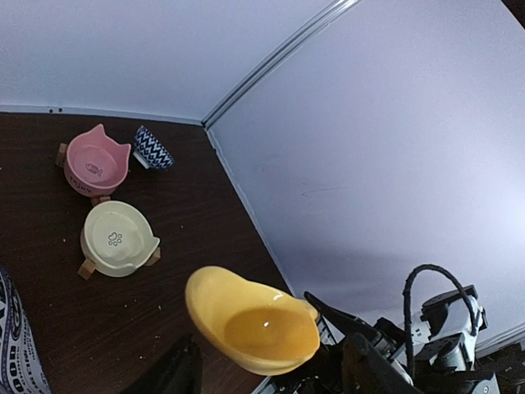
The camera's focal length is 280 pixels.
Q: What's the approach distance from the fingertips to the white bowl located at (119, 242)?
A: Approximately 296 mm
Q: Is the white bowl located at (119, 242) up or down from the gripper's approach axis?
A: Down
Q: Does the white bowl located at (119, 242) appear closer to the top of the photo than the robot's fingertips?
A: Yes
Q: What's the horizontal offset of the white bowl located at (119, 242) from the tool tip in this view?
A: Left 263 mm
